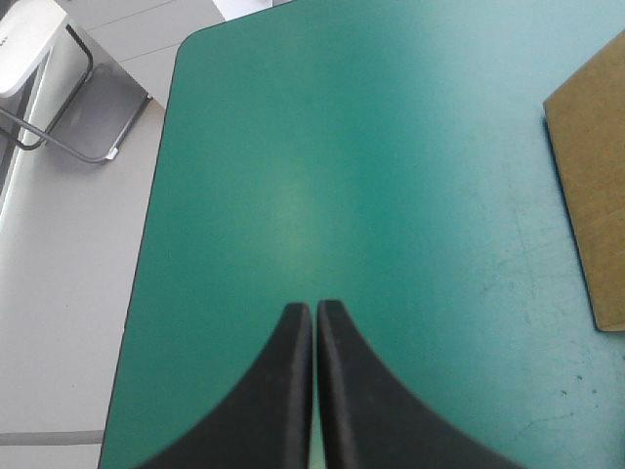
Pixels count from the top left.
which is nearer, the spot at pixel <299, 446> or the spot at pixel <382, 92> -> The spot at pixel <299, 446>.
Say which is more distant from the camera: the spot at pixel <461, 232> or the spot at pixel <509, 396>. -> The spot at pixel <461, 232>.
Is the gap between the camera and the spot at pixel <24, 413> smaller than 4000 millimeters? -> Yep.
Taking 3000 millimeters as the threshold, is the spot at pixel <33, 294> beyond it from the camera? -> Nope.
Can you tell if the spot at pixel <46, 394> is more than 800 millimeters away from the camera? -> Yep.
How far apart, point to point, are the spot at pixel <24, 413> and the spot at pixel <382, 92> (mm)? -> 1889 millimeters.
Between the spot at pixel <299, 446> and the spot at pixel <33, 294>, how far is it (mm)? -> 2265 millimeters.
